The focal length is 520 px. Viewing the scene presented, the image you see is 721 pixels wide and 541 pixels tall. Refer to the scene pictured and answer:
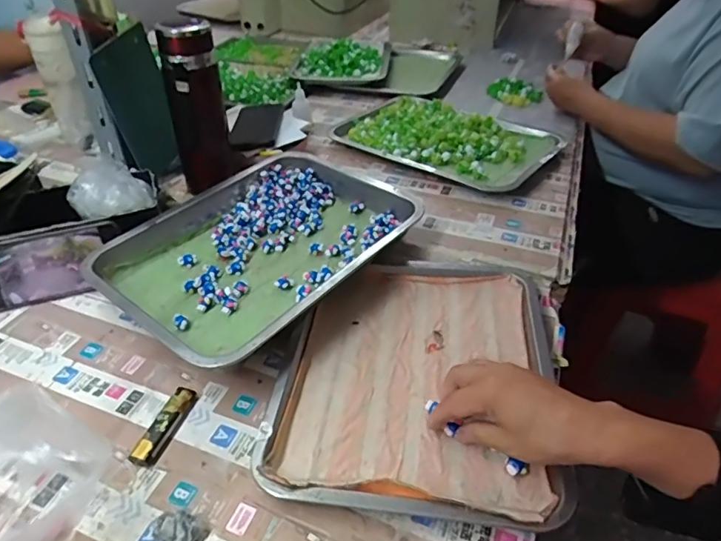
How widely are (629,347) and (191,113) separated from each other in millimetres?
1204

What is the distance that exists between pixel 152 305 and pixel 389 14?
3.176 ft

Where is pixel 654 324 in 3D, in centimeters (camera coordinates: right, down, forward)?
(72.7, 13.3, 128.4)

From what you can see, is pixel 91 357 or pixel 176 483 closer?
pixel 176 483

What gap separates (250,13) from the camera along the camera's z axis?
1259 millimetres

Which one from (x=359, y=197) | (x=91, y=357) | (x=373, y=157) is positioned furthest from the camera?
(x=373, y=157)

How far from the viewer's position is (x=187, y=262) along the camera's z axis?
2.042 feet

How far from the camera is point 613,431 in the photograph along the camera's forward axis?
0.369 m

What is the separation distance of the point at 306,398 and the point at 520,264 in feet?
0.963

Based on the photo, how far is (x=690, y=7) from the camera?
2.565ft

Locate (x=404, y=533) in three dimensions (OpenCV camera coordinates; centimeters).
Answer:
(3.4, 20.3, 40.1)

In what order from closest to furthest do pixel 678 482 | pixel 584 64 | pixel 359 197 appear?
pixel 678 482, pixel 359 197, pixel 584 64

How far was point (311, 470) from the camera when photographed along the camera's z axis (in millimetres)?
436

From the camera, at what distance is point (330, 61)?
1.020m

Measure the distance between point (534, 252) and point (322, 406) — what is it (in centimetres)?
32.0

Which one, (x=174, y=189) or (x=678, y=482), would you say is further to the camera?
(x=174, y=189)

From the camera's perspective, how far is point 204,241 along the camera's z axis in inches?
25.71

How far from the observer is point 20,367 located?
20.65 inches

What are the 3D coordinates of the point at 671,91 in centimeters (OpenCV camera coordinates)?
(45.3, -26.1, 75.3)

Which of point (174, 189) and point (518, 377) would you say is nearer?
point (518, 377)

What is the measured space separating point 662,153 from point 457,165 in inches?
12.49

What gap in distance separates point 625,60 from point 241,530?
95.8 centimetres

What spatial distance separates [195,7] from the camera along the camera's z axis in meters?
1.384
